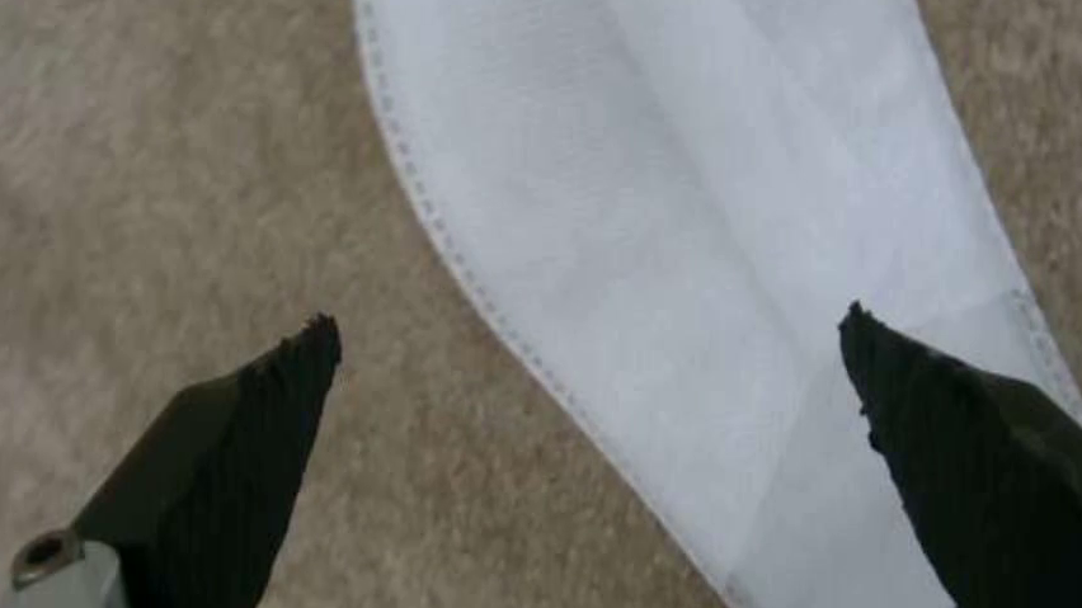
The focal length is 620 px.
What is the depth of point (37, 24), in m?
0.151
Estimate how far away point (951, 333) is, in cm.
15.1
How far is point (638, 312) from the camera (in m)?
0.152
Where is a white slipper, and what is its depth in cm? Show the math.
Location: (667, 116)
Endpoints: (551, 391), (994, 212)
Span in pixels = sqrt((994 - 551)**2 + (391 - 212)**2) = 478 px
Real span ~ 11.3 cm
Depth = focal length * real span / span in pixels = 620 * 11.3 / 478 = 14.7 cm
